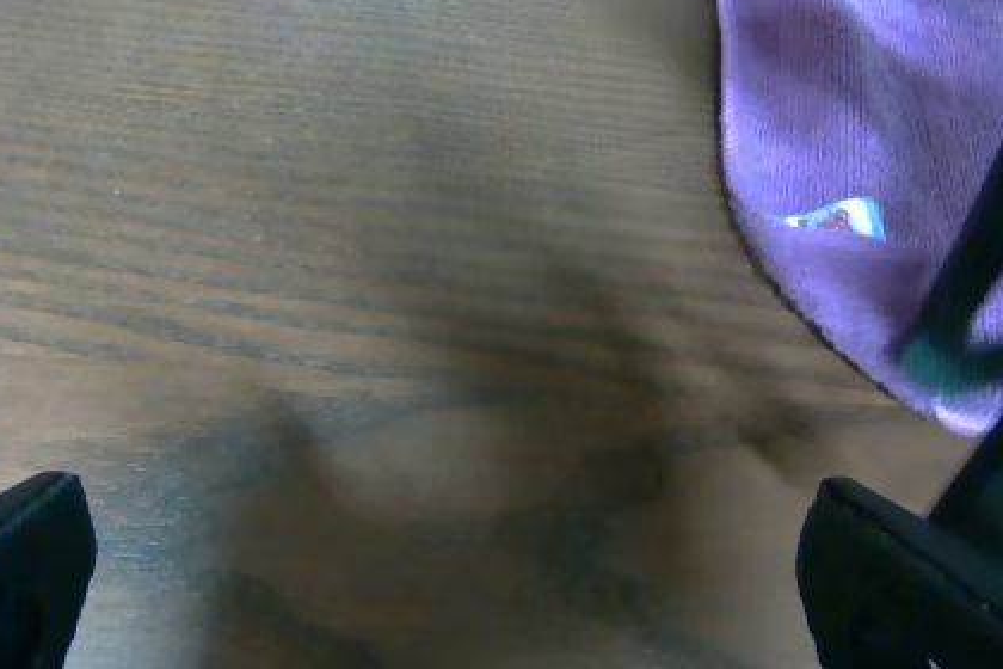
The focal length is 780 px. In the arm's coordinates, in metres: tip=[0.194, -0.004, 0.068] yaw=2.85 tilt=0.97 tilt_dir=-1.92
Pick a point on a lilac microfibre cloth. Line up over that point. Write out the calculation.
Lilac microfibre cloth: pixel (887, 44)
Spot straight below the gripper: (399, 580)
Offset right in the picture: about 0.151 m
Offset up in the picture: about 0.161 m
Picture right, in the arm's axes = (cos(yaw), sin(yaw)) = (cos(2.85), sin(2.85)) = (-0.958, 0.287)
Picture up, in the arm's axes = (-sin(yaw), cos(yaw)) = (-0.287, -0.958)
Move = offset right * picture right + offset up * picture up = 0.151 * (-0.958, 0.287) + 0.161 * (-0.287, -0.958) = (-0.191, -0.111) m
New position = tip + move = (0.194, -0.004) + (-0.191, -0.111) = (0.003, -0.115) m
Distance to move = sqrt((-0.191)^2 + (-0.111)^2) = 0.221 m
Lined up to begin with (within 0.02 m)? 0.221 >= 0.02, so no
